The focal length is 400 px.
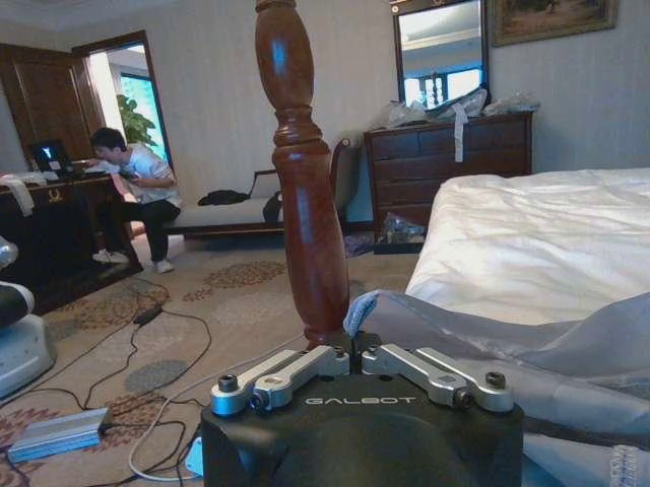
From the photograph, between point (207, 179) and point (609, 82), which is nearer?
point (609, 82)

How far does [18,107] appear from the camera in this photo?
3617mm

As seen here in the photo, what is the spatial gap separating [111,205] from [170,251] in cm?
80.6

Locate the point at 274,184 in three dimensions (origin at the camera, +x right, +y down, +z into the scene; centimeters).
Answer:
(-48.8, -60.6, 375.3)

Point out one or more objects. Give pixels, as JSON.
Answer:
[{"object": "grey cloth", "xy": [528, 355]}]

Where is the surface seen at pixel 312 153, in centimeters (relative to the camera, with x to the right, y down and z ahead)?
(-2.1, -14.1, 59.3)

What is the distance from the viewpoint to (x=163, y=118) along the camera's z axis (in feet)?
13.30

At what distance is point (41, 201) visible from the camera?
2499 millimetres

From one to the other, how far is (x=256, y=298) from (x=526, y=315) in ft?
6.70

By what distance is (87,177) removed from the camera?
2.85m

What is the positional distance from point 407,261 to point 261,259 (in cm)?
117.8

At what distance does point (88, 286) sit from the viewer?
2.84 m

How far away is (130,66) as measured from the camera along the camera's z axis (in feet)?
13.89

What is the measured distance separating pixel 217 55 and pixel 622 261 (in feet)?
12.82

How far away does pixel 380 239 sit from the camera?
300.6 cm

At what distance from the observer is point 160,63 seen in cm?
388.9

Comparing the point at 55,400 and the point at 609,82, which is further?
the point at 609,82

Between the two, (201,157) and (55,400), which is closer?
(55,400)
